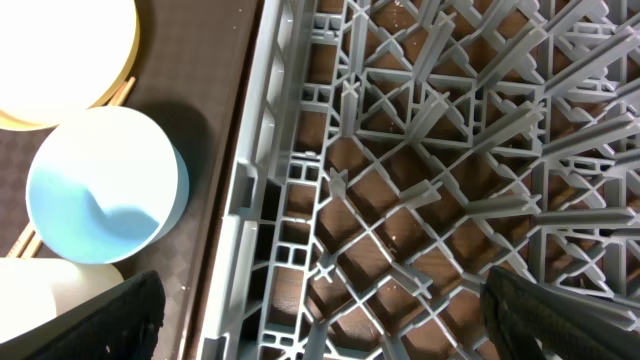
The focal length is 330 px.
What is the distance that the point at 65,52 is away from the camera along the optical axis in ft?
1.019

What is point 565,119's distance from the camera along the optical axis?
0.260m

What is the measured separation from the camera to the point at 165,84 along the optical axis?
11.82 inches

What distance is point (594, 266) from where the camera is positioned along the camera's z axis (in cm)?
23.5

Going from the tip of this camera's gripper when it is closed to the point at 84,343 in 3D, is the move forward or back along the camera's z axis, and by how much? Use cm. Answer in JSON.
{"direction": "back", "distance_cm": 3.0}

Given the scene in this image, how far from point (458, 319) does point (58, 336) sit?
0.265 m

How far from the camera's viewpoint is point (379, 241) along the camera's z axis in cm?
26.1

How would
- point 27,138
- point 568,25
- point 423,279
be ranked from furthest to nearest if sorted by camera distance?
point 27,138, point 568,25, point 423,279

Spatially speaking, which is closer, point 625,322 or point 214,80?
point 625,322

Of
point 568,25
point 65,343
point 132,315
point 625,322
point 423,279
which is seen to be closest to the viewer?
point 65,343

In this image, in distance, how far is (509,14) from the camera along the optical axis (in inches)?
11.08

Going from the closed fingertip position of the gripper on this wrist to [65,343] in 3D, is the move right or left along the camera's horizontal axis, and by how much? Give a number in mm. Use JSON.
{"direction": "left", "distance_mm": 47}

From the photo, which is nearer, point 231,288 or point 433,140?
point 231,288

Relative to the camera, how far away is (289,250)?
0.849ft

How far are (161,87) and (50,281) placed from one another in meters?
0.180

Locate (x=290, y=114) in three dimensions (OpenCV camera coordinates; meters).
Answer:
(-0.021, -0.051, 0.256)

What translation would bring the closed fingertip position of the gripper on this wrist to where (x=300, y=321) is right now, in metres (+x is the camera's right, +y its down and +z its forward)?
(-0.013, 0.076, 0.158)

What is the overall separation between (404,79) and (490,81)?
67 mm

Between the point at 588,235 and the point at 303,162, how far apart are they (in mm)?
224

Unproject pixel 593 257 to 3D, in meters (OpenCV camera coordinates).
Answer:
(0.203, 0.058, 0.236)

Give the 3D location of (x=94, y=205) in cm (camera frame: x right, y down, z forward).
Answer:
(-19.2, 2.3, 27.8)

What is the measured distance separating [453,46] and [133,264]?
32.5 centimetres

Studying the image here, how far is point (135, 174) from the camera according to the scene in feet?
0.930

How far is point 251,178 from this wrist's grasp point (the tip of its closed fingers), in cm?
11.9

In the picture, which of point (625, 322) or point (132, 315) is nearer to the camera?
point (132, 315)

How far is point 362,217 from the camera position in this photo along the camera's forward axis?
263 millimetres

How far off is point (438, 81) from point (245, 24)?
18.3 centimetres
